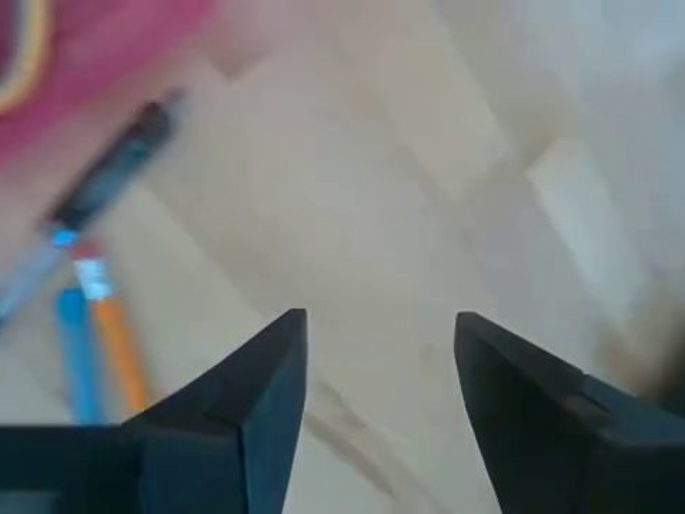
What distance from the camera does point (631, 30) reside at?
0.257 metres

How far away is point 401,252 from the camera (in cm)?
21.1

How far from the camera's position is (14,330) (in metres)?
0.153

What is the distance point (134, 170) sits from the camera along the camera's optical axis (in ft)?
0.528

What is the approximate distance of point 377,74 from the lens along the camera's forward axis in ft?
0.646

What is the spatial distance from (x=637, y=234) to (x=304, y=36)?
225 millimetres

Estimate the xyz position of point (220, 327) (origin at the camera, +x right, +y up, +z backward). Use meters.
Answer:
(-0.048, -0.028, -0.181)

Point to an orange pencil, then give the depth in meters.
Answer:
(117,350), 0.163 meters

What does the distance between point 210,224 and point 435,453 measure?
0.514 feet

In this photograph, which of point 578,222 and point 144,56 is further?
point 578,222

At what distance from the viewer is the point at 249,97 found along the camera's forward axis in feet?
0.578

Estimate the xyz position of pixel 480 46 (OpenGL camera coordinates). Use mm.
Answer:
(64, 98, -217)

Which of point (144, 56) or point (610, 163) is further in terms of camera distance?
point (610, 163)

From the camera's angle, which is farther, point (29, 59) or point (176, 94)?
point (176, 94)

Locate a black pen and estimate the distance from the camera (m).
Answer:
(97, 187), 0.155 m

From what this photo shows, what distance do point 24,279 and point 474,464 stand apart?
22.1cm

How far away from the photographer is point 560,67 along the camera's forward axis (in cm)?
23.8

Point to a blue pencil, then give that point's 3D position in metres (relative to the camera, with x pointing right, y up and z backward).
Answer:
(74, 343), at (-0.092, -0.030, -0.157)

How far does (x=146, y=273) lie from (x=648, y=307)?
0.289m

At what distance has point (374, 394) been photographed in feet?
0.698
